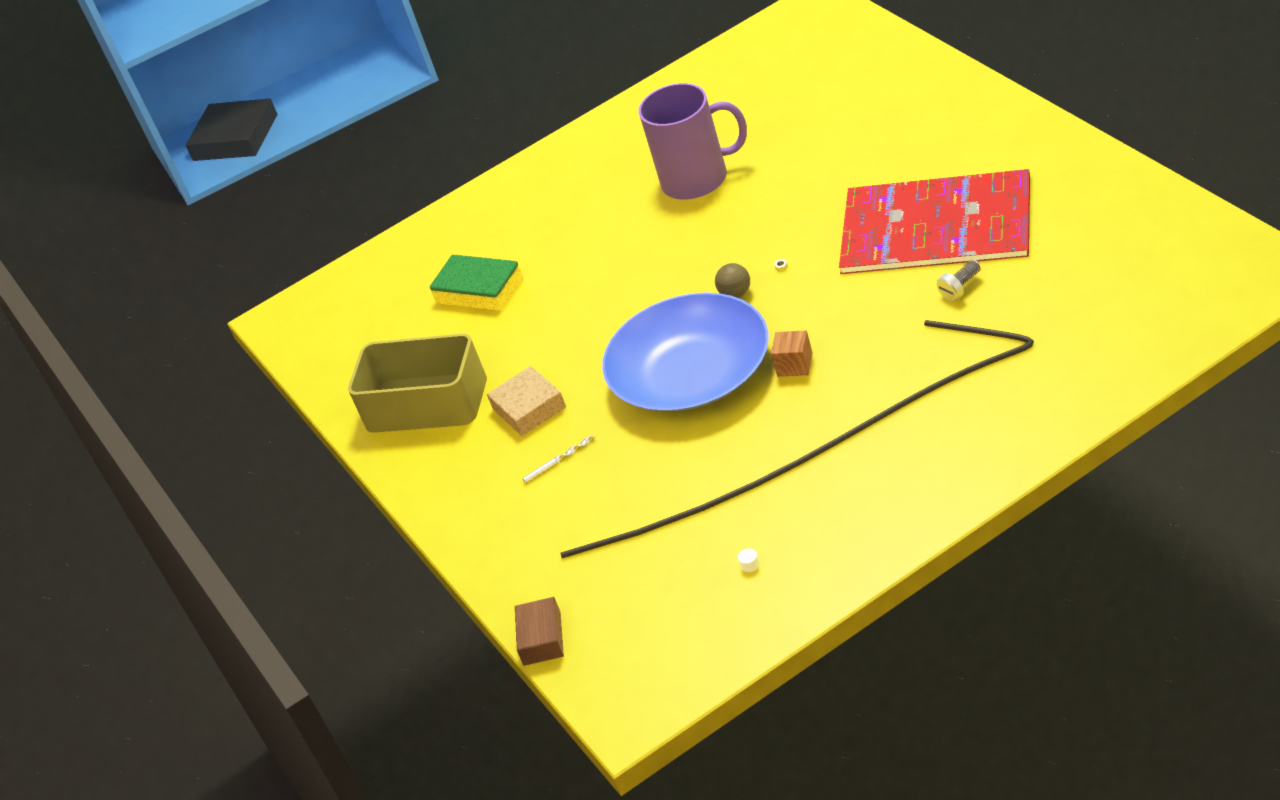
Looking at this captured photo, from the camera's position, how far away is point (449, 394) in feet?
7.218

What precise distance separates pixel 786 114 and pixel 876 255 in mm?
323

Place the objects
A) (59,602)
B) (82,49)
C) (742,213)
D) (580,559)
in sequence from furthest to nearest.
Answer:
1. (82,49)
2. (59,602)
3. (742,213)
4. (580,559)

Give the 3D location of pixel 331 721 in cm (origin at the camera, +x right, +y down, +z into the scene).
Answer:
(-43.2, 45.1, 287.6)

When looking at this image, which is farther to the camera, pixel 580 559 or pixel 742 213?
pixel 742 213

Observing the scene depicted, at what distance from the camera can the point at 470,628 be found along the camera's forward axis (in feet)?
9.643

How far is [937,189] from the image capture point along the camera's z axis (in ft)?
7.570

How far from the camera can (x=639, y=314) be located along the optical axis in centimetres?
224.2

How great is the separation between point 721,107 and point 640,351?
33.9cm

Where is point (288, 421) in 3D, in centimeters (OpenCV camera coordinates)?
(-57.8, 3.5, 337.7)

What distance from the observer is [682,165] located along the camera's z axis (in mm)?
2390

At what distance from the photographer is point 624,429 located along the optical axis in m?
2.163

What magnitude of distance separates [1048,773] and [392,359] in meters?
0.957

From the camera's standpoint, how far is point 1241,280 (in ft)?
6.876

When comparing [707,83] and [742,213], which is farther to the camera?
[707,83]

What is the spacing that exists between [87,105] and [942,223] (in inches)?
100.43

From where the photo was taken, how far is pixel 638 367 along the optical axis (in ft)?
7.273
